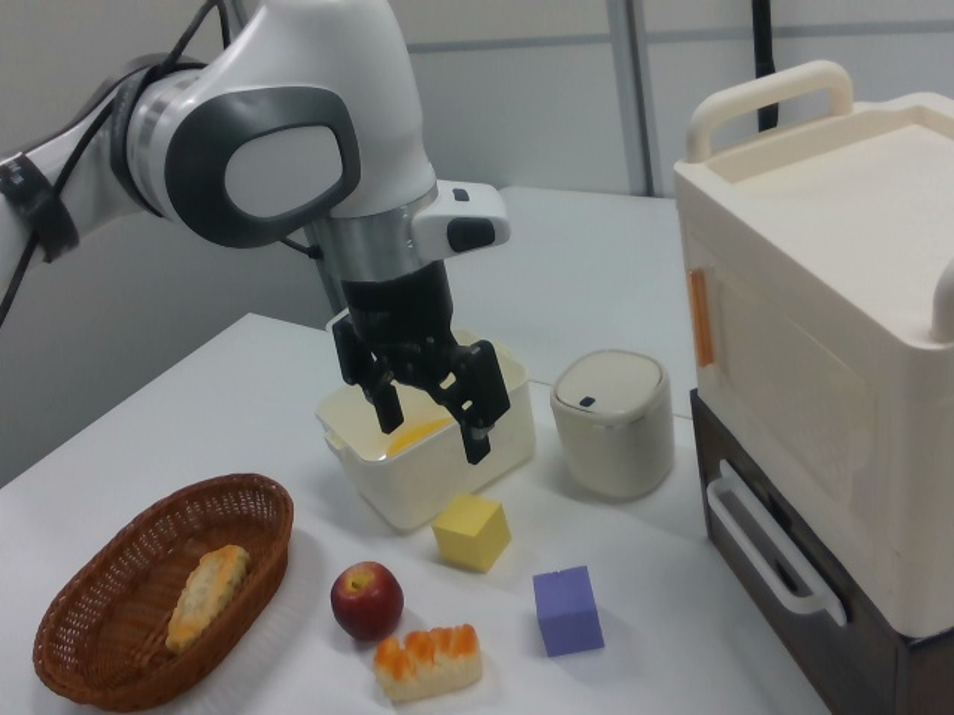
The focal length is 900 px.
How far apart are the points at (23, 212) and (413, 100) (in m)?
0.244
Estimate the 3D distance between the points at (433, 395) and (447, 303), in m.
0.070
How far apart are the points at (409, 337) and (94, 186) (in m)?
0.222
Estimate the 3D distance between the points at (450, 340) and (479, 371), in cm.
3.5
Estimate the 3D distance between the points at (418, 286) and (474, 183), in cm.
8.7
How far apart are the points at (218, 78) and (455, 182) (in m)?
0.185
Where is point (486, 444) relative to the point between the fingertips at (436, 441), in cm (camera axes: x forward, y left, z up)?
-4.3, -4.0, 0.2
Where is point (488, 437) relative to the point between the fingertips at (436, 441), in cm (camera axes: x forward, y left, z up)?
-4.4, -4.1, 0.7
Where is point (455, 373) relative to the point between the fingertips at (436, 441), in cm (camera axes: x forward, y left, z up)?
-4.4, -1.7, 5.5
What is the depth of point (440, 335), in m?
0.638
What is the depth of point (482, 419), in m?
0.646
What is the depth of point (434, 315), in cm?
62.9
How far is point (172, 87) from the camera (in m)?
0.524
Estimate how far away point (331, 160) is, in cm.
52.0
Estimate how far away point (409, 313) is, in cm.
61.7
